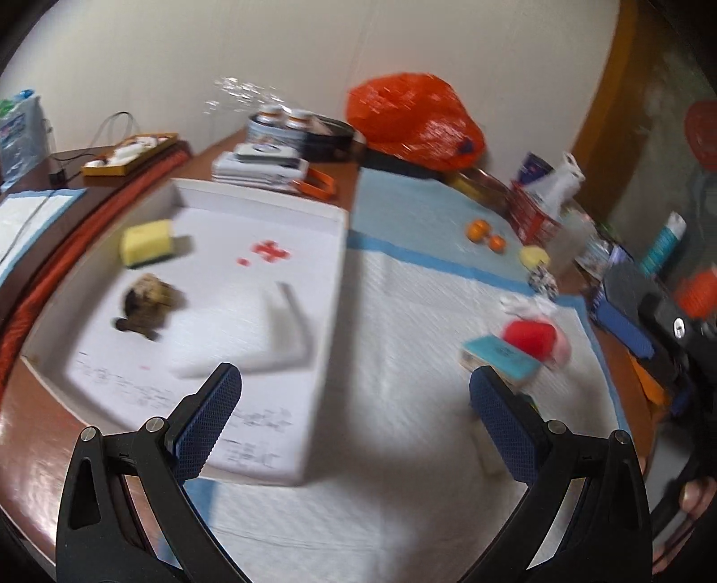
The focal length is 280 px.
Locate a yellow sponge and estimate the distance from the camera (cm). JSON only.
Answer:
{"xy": [147, 242], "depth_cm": 22.1}

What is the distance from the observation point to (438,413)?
21.6 cm

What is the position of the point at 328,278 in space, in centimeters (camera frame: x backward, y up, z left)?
(-29.5, 1.6, 2.9)

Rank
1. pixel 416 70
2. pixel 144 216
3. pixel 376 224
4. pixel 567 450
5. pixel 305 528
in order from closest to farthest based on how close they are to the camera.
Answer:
1. pixel 567 450
2. pixel 305 528
3. pixel 144 216
4. pixel 376 224
5. pixel 416 70

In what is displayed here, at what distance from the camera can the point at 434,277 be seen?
353 mm

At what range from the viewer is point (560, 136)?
2.065 ft

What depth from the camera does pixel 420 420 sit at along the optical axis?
0.208 m

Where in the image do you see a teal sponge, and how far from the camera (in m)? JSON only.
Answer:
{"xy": [502, 359], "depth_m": 0.221}

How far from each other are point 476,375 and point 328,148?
54.7cm

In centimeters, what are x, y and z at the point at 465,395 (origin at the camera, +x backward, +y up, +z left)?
(-23.5, -9.8, -10.5)

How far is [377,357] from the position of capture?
0.243 metres

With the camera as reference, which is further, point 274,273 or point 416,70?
point 416,70

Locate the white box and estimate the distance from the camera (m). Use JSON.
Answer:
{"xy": [334, 215], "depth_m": 0.335}

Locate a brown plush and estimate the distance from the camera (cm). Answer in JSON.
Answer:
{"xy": [150, 305], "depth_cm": 18.7}

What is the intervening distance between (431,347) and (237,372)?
0.207 metres

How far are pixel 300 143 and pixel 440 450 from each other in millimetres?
547

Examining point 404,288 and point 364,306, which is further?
point 404,288

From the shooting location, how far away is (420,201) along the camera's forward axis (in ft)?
1.707

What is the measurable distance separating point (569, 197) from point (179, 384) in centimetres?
79.1

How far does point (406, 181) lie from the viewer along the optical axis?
53.2 cm

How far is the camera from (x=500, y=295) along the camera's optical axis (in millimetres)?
370
